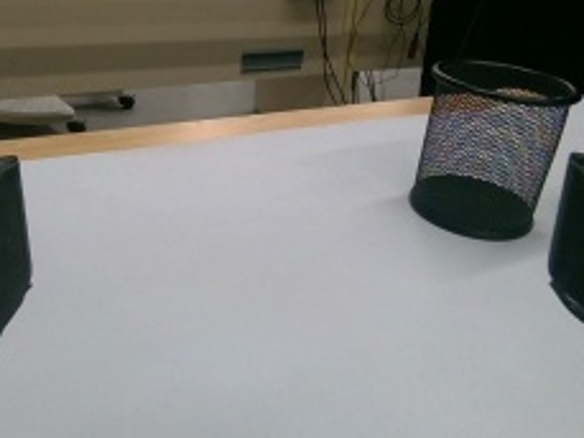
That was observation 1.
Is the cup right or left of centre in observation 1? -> right
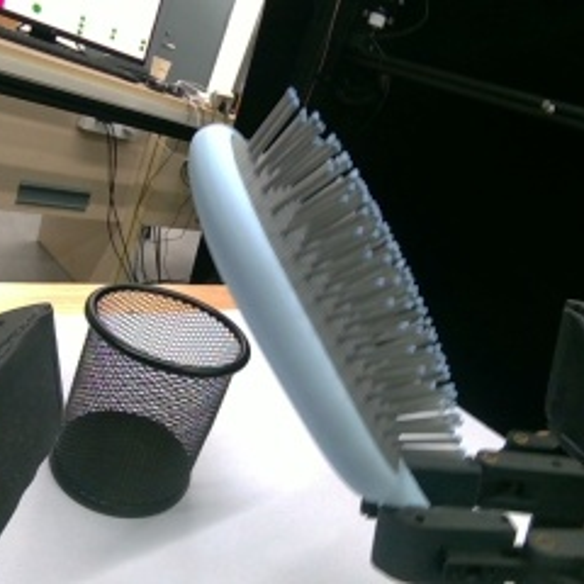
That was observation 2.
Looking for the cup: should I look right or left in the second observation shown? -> left
